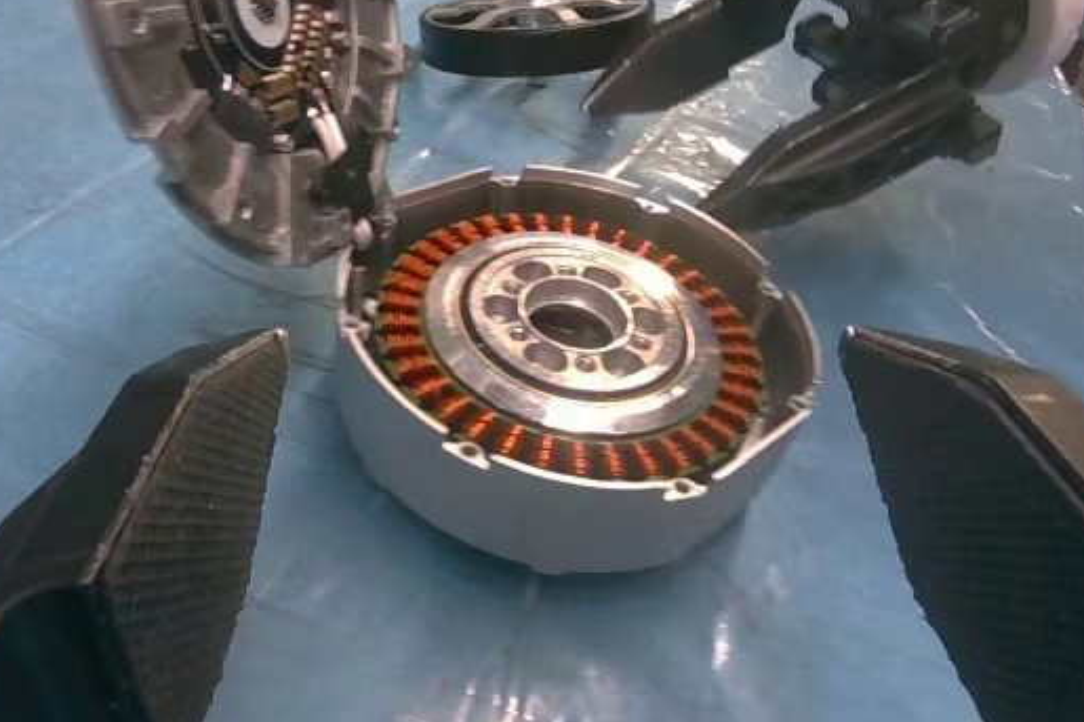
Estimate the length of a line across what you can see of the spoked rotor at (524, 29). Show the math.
Physical size ≈ 7.6 cm
Edge pixels: (419, 29), (647, 29)
Apparent size = 647 − 419 = 228 px
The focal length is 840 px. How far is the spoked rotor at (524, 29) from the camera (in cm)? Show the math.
Distance from the camera = focal length × physical size / apparent size = 840 × 7.6 / 228 = 28.0 cm
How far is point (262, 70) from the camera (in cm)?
13.8
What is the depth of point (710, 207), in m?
0.211
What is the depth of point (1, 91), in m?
0.244
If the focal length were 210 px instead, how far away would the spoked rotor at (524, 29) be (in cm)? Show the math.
Distance from the camera = focal length × physical size / apparent size = 210 × 7.6 / 228 = 7.0 cm
